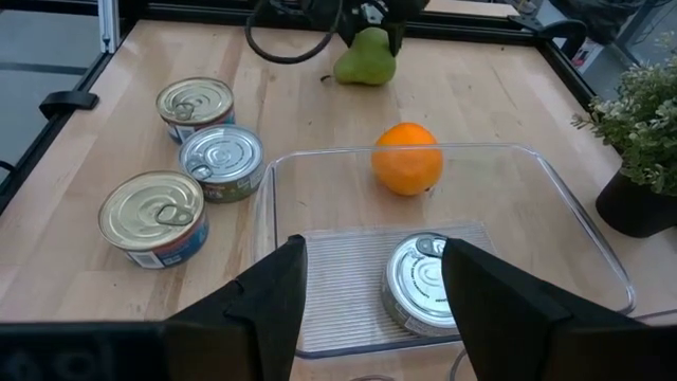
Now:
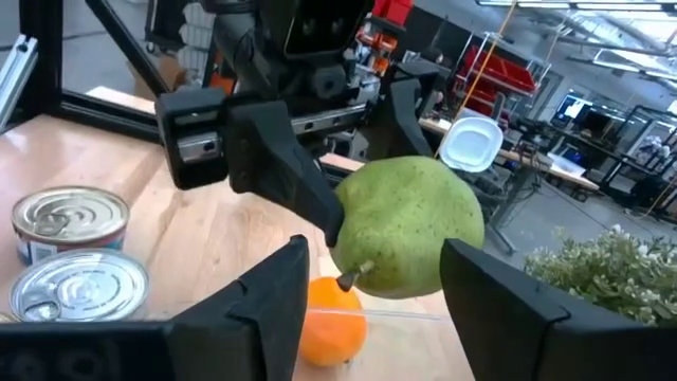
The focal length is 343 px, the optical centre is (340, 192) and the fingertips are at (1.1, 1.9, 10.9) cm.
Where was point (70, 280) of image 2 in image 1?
[210, 150]
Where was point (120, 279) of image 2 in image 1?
[241, 145]
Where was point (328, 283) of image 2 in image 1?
[403, 126]
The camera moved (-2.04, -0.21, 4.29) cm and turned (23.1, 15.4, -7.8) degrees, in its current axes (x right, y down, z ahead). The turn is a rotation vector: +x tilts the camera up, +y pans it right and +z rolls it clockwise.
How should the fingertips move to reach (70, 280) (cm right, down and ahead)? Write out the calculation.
Same point in image 1: (210, 150)
Lens distortion: small, but the point shifts too little to triangulate reliably
Depth ≈ 25.8 cm
Right of the camera ≈ -20.6 cm
Down from the camera ≈ 6.7 cm
Offset = (right, down, depth) - fingertips = (-20.6, 6.7, 25.8) - (1.1, 1.9, 10.9) = (-21.7, 4.8, 14.9) cm
Between the fingers? no
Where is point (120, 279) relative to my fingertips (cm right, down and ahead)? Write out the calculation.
Same point in image 1: (241, 145)
Lens distortion: small, but the point shifts too little to triangulate reliably
Depth ≈ 27.3 cm
Right of the camera ≈ -17.8 cm
Down from the camera ≈ 7.0 cm
Offset = (right, down, depth) - fingertips = (-17.8, 7.0, 27.3) - (1.1, 1.9, 10.9) = (-18.9, 5.1, 16.4) cm
Between the fingers? no
